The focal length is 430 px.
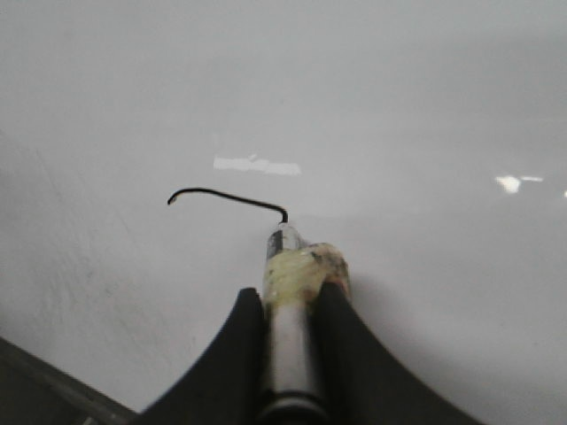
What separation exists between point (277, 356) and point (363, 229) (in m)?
0.11

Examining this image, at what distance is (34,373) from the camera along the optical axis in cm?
34.0

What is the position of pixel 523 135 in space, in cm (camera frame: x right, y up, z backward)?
(8.1, 2.3, -14.9)

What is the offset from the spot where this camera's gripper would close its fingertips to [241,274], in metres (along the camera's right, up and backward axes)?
(-0.024, -0.005, -0.105)

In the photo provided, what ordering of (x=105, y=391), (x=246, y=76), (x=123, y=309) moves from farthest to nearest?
1. (x=105, y=391)
2. (x=123, y=309)
3. (x=246, y=76)

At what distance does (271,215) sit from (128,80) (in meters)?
0.12

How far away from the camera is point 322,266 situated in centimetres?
11.6

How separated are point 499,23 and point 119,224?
0.733 ft

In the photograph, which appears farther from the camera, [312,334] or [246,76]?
[246,76]

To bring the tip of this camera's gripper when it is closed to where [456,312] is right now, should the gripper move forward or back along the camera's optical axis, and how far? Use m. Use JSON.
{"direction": "forward", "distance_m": 0.050}

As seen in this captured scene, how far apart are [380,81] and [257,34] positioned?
6.4 centimetres

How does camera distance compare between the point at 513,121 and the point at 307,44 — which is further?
the point at 307,44

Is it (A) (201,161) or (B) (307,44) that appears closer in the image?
(B) (307,44)

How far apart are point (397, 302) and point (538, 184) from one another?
0.227ft

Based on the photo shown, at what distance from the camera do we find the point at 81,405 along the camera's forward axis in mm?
310

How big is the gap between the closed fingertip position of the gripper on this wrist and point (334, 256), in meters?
0.02

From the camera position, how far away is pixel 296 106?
19.3 cm

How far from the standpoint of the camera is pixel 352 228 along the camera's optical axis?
186mm

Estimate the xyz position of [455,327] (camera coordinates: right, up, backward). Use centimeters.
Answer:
(6.5, -4.8, -16.9)

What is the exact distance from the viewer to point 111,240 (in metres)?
0.27

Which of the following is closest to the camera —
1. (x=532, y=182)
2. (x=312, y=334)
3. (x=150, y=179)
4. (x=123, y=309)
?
(x=312, y=334)

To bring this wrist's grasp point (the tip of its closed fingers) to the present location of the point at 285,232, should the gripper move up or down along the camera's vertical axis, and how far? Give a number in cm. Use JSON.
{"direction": "up", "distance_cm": 1.9}

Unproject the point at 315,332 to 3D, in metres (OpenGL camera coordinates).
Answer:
(0.006, -0.028, -0.096)

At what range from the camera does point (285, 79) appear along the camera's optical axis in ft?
0.64

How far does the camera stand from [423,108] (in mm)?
165

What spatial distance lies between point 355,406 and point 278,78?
0.16 meters

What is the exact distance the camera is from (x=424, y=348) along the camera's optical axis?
17.6cm
